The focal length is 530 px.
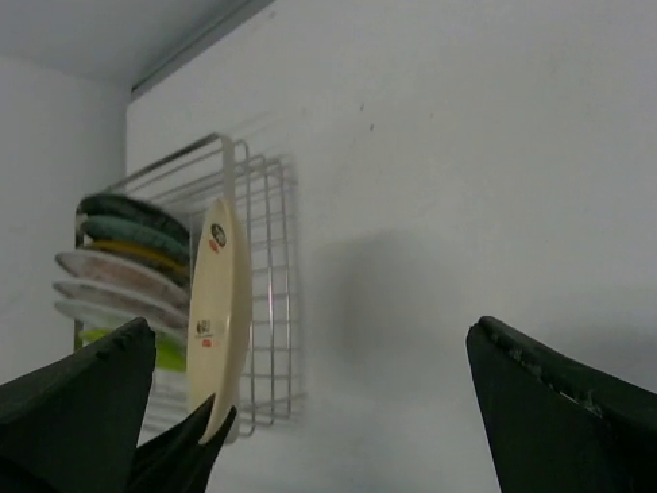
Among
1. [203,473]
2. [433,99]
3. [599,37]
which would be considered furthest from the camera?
[433,99]

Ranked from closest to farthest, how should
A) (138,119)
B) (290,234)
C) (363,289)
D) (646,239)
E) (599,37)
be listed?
(646,239) → (599,37) → (363,289) → (290,234) → (138,119)

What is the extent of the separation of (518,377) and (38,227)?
959 millimetres

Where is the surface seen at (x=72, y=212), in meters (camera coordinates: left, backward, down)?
(0.463, -0.943, -0.061)

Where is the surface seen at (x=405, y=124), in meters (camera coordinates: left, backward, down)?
(-0.071, -0.494, -0.113)

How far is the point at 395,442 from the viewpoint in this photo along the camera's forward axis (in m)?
0.48

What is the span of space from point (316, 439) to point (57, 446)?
49.3 centimetres

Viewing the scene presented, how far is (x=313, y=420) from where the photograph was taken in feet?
1.82

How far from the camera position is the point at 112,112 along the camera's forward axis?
101.8cm

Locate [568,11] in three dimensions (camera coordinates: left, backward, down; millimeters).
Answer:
(-178, -393, -174)

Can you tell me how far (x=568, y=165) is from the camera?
386mm

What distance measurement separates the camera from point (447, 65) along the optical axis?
0.47m

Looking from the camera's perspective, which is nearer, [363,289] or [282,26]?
[363,289]

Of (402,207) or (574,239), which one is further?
(402,207)

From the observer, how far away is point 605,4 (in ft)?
1.23

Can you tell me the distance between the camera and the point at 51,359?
0.90 metres

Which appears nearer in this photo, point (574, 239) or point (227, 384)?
point (227, 384)

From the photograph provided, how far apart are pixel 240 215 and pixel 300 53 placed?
0.684 ft

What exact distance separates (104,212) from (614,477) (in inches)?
25.98

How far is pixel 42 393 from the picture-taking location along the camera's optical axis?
0.09m

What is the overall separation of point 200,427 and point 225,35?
0.59m

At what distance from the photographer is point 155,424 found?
2.616 feet

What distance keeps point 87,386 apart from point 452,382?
1.253 feet
